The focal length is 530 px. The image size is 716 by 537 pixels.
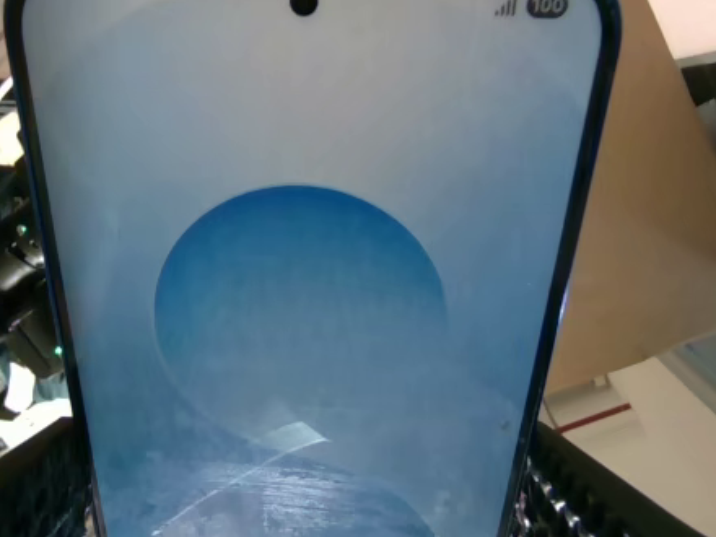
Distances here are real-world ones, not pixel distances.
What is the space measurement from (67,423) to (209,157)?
5.1 cm

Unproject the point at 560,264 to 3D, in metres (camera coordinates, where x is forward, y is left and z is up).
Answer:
(0.080, -0.029, 0.001)

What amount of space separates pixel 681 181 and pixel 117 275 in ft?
3.093

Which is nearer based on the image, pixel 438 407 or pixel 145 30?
pixel 145 30

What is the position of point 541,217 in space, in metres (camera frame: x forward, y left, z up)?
(0.077, -0.025, 0.007)

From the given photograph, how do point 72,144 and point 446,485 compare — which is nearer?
point 72,144

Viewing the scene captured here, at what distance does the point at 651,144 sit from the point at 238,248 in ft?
2.991

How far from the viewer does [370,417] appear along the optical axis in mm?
88

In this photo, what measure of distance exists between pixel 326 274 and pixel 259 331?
1.4cm

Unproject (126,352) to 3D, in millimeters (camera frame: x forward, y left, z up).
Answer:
(81, 37, -13)

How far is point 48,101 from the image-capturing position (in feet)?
0.220

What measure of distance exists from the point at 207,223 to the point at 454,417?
0.050 m

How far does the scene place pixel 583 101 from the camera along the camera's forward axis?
0.071 m

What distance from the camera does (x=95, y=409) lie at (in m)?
0.084

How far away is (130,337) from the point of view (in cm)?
8.0

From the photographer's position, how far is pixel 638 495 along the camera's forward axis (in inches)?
2.75

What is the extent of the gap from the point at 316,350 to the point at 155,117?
4.2 centimetres

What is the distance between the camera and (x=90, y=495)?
0.291 ft

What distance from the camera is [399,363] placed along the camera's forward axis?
84 mm

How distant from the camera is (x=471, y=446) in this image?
0.299 ft
